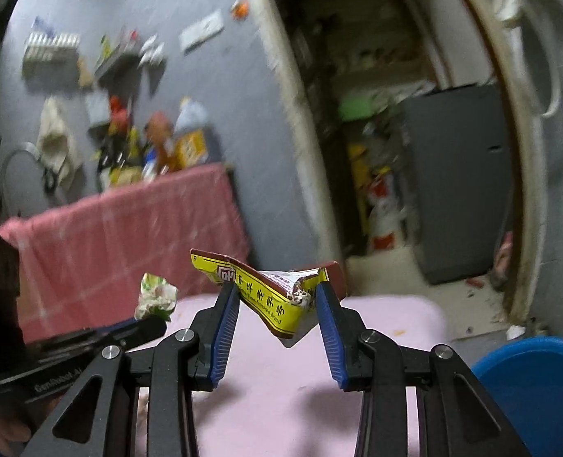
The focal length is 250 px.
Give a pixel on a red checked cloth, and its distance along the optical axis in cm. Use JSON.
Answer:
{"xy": [120, 245], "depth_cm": 39.8}

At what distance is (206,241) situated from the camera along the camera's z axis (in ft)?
2.036

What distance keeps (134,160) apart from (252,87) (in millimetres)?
484

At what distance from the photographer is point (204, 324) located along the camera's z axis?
0.283ft

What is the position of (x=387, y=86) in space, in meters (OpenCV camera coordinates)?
(0.814, -1.065, 1.562)

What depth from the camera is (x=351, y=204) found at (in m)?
1.521

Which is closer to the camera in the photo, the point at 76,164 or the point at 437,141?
the point at 76,164

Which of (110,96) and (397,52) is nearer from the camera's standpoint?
(110,96)

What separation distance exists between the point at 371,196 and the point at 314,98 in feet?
2.318

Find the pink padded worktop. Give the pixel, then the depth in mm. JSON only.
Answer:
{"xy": [289, 396], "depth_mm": 205}

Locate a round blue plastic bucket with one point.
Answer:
(543,384)

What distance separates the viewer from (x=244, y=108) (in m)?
0.702

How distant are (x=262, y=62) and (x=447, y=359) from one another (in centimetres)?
79.6

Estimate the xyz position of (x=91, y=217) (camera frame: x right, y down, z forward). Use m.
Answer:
(-0.326, -0.017, 0.343)

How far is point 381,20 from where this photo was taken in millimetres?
1351

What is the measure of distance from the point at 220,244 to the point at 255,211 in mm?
184

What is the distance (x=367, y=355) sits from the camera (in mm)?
73

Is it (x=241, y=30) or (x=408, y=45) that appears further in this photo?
(x=408, y=45)

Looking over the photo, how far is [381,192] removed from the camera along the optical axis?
4.928ft

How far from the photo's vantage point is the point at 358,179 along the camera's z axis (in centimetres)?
155.8
